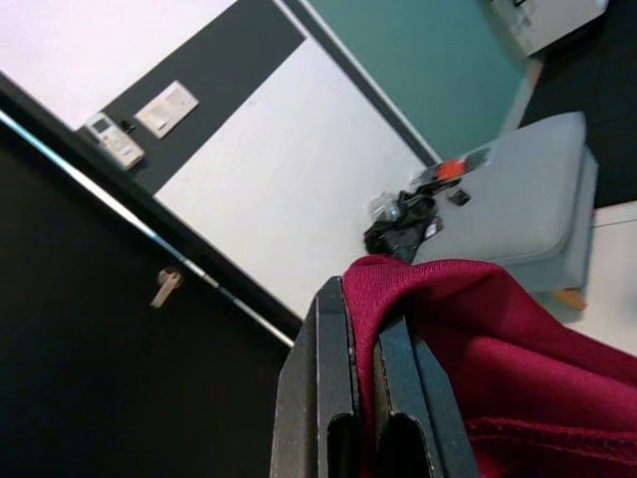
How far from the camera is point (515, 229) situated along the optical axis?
946 mm

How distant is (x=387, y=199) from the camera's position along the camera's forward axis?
1.26m

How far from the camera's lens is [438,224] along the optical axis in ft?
3.82

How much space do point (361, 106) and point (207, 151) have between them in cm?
57.9

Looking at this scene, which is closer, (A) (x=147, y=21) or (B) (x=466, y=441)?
(B) (x=466, y=441)

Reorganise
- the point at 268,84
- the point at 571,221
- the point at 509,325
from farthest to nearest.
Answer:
the point at 268,84 → the point at 571,221 → the point at 509,325

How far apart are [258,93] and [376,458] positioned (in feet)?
3.97

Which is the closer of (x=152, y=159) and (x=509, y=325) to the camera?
(x=509, y=325)

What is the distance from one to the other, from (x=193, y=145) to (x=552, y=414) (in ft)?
3.51

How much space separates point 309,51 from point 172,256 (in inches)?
30.53

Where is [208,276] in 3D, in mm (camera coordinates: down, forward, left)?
(127, 1183, 323)

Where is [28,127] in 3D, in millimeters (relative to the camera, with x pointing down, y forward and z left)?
(-250, 953, 689)

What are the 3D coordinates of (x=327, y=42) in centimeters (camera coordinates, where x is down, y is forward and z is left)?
(-63.9, 134.1, -3.3)

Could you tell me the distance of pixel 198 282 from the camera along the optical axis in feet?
3.88

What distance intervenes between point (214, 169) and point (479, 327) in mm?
1044

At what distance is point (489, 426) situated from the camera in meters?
0.10

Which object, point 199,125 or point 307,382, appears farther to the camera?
point 199,125

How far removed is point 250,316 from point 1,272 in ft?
2.08

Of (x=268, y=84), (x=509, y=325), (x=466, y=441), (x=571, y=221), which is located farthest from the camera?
(x=268, y=84)

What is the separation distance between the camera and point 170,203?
100.6 cm

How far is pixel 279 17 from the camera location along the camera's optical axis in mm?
1252

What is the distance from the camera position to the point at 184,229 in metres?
1.01

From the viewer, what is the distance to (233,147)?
1.11 m
